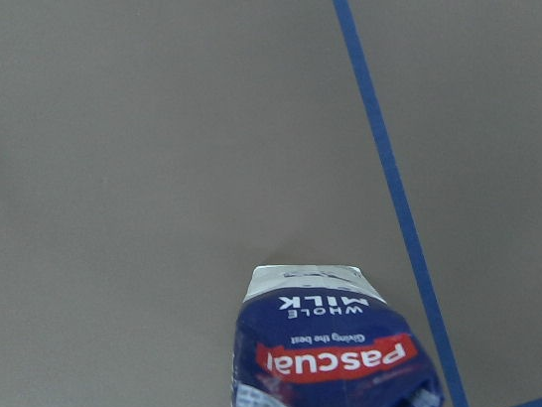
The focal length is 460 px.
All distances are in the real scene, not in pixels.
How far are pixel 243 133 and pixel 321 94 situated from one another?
0.06 meters

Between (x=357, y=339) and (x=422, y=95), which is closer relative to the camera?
(x=357, y=339)

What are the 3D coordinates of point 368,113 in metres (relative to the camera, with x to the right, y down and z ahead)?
(0.068, -0.063, 0.321)

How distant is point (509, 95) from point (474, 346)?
17.7 centimetres

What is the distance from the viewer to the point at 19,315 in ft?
1.07

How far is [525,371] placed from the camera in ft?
1.03

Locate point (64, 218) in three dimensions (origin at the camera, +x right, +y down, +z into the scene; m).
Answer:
(-0.145, 0.011, 0.327)

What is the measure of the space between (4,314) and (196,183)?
0.535ft

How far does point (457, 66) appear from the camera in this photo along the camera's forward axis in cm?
32.0

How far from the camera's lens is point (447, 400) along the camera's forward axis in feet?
1.04

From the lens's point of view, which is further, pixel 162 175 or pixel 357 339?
pixel 162 175

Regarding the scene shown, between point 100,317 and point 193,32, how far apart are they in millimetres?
210

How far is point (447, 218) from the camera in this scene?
0.32m

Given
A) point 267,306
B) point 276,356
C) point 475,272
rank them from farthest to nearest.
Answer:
point 475,272 → point 267,306 → point 276,356

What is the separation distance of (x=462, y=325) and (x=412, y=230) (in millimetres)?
74

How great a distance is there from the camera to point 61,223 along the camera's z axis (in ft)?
1.07

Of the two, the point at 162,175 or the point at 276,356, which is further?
the point at 162,175

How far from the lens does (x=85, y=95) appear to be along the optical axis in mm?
328

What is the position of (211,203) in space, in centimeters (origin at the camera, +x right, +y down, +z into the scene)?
(-4.1, 0.0, 32.4)

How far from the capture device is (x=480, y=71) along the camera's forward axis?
0.32 m

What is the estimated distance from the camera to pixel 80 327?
32.6cm

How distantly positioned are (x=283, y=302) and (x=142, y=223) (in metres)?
0.17

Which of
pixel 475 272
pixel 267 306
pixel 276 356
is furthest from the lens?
pixel 475 272
